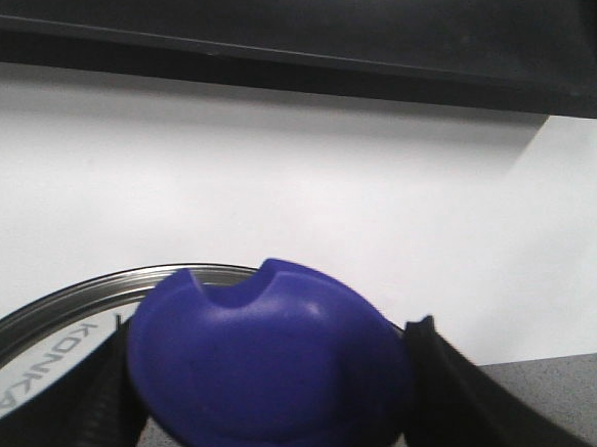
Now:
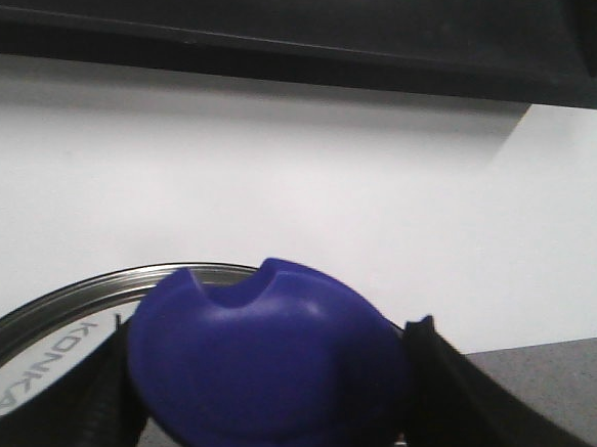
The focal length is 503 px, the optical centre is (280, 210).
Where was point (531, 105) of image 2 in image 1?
[549, 117]
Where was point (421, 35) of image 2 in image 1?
[439, 47]
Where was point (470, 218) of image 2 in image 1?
[487, 228]
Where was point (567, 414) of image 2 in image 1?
[584, 428]
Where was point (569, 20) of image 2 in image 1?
[588, 33]
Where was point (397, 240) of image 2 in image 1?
[413, 250]
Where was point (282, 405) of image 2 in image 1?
moved
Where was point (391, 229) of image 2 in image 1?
[407, 239]
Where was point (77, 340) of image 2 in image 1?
on the gripper
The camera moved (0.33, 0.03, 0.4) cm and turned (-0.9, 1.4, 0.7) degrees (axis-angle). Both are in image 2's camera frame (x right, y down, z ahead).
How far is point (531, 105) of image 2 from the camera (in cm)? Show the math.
Same point in image 1: (549, 117)
Lens distortion: small
Without the rotation = (549, 117) rotated by (0.9, -1.4, -0.7) degrees = (533, 107)
Shift in x = 533 − 531 = 2 px, too small to triangulate
Estimated depth ≈ 42.7 cm
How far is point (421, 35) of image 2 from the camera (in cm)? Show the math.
Same point in image 1: (439, 47)
Lens distortion: small
Without the rotation = (439, 47) rotated by (0.9, -1.4, -0.7) degrees = (424, 38)
Shift in x = 424 − 421 = 3 px, too small to triangulate
Estimated depth ≈ 30.7 cm
